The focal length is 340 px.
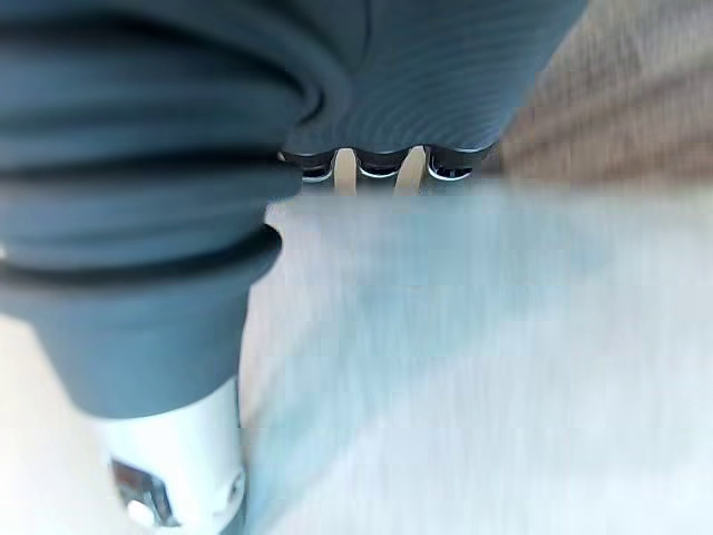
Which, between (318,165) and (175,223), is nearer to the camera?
(175,223)

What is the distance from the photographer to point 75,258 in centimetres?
5.8

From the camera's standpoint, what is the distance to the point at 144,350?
75 millimetres

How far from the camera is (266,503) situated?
14.0cm

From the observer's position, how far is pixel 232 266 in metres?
0.07

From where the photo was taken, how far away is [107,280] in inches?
2.46

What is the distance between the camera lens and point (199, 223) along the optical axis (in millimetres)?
65

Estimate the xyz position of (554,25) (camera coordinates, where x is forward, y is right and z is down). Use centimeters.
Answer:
(10.0, 6.2, -7.7)

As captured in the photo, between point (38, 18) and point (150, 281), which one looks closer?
point (38, 18)

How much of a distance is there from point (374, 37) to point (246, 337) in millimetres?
108

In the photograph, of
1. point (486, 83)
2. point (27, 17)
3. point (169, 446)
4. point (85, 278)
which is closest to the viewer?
point (27, 17)

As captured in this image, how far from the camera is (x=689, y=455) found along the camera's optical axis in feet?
0.51

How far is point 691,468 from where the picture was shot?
0.15 meters

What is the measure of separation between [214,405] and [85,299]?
0.156 ft

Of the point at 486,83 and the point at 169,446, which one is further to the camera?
the point at 486,83

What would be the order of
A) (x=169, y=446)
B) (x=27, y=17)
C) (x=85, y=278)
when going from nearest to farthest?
(x=27, y=17) < (x=85, y=278) < (x=169, y=446)

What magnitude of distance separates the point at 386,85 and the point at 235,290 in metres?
0.07

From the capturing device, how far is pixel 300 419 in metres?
0.16

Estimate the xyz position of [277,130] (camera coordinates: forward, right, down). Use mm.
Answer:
(65, -13, -29)

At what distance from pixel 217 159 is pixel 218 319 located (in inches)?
1.45

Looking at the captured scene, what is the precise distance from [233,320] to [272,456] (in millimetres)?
87

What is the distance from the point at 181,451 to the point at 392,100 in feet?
0.41

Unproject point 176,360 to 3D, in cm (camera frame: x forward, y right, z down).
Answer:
(7.8, -3.9, 1.8)
